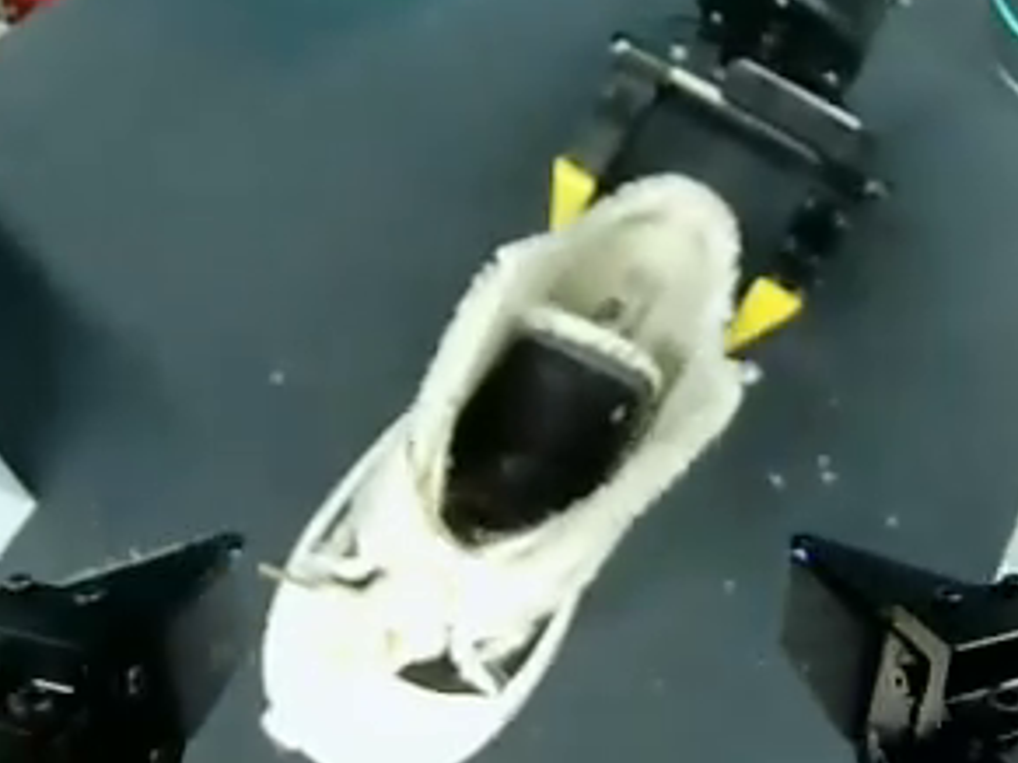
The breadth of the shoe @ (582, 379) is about 73 millimeters.
